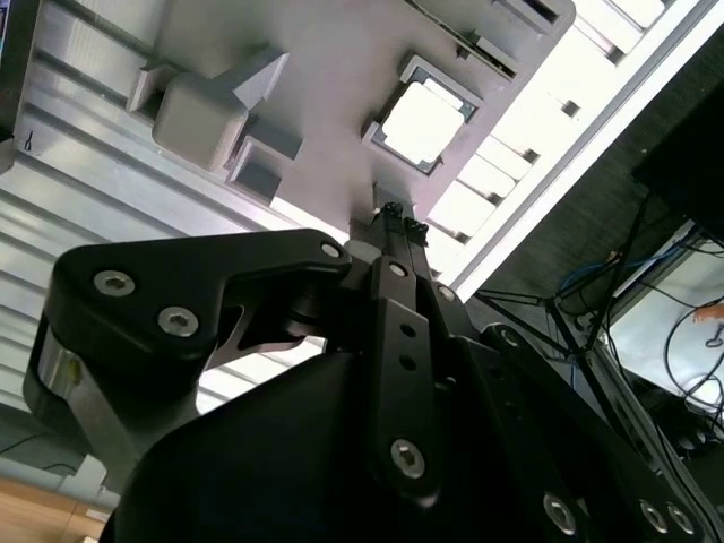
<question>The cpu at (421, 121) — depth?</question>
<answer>Looks like 29.1 cm.</answer>
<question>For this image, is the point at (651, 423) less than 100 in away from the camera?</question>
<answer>Yes.</answer>
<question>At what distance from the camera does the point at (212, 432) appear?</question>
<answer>I'd say 6.2 cm.</answer>
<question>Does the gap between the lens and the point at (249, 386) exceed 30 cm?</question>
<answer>Yes.</answer>
